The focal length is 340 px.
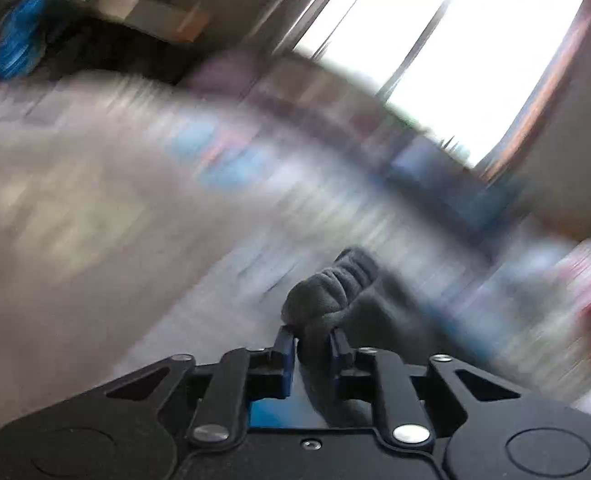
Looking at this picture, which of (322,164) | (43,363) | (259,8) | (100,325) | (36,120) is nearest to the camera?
(43,363)

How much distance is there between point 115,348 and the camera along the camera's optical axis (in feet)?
0.633

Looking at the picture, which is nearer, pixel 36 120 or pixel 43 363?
pixel 43 363

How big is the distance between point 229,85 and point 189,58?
1.754 feet

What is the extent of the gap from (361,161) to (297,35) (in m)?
0.765

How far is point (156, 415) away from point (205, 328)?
20.4cm

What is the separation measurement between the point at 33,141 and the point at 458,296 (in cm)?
94.3

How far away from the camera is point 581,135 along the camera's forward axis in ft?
4.365

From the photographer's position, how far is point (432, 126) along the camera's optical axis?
1468 mm

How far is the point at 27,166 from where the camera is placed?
0.894 feet

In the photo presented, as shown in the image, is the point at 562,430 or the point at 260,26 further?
the point at 260,26

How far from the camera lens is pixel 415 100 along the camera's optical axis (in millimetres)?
1557

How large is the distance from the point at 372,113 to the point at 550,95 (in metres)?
1.026

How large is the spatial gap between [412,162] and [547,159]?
0.964 m

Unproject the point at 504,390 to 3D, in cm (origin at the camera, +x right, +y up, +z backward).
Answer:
(5.4, -3.8, -6.9)

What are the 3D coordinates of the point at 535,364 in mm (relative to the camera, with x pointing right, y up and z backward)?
(670, -341, -731)

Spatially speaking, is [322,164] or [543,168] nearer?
[322,164]

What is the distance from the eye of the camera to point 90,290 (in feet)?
0.714

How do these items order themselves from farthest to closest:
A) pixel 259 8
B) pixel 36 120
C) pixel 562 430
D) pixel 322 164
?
pixel 259 8
pixel 322 164
pixel 36 120
pixel 562 430

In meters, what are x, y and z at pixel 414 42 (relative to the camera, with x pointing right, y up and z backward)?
(0.588, 1.014, -1.439)

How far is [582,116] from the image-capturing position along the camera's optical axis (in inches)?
51.00

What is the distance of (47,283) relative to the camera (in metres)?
0.195

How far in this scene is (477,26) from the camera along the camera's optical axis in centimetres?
135.2
